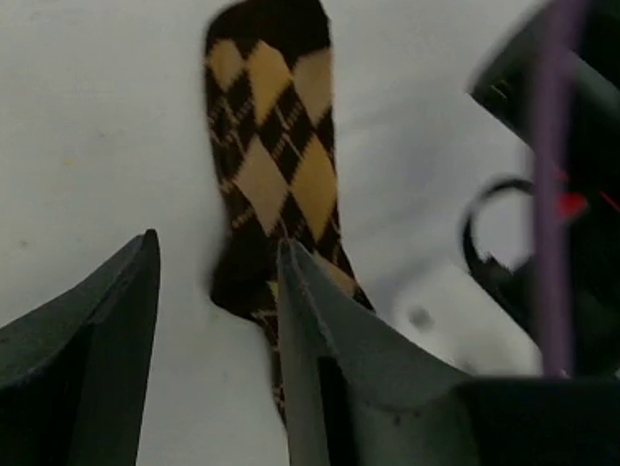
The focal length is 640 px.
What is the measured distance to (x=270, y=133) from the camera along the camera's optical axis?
347 millimetres

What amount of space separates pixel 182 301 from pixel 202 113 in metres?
0.100

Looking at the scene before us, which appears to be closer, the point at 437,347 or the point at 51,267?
the point at 51,267

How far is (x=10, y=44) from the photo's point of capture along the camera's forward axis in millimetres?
279

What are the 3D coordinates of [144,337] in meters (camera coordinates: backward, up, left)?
(-0.131, -0.021, 0.034)

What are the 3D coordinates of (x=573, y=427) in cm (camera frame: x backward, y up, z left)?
(-3.5, -1.0, -1.3)

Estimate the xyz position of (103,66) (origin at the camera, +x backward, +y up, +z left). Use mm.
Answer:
(-305, 83, 103)

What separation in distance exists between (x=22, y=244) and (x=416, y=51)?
28.6cm

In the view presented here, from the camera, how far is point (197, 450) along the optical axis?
1.056 feet

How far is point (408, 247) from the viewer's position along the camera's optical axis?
1.365ft

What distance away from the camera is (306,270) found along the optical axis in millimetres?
123

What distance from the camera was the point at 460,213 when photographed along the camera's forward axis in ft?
1.463

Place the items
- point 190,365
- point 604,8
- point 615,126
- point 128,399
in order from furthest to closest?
point 190,365, point 615,126, point 604,8, point 128,399

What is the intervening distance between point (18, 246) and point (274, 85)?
0.519ft

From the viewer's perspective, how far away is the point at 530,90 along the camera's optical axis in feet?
0.737

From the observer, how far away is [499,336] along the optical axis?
18.02 inches

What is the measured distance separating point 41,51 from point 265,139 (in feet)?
0.405

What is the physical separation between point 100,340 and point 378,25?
0.367 meters

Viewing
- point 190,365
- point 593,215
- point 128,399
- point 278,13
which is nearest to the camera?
point 128,399

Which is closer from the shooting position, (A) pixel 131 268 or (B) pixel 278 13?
(A) pixel 131 268

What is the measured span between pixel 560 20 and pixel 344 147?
193 mm

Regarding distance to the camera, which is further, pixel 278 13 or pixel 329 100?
pixel 329 100

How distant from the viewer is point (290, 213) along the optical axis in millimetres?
346
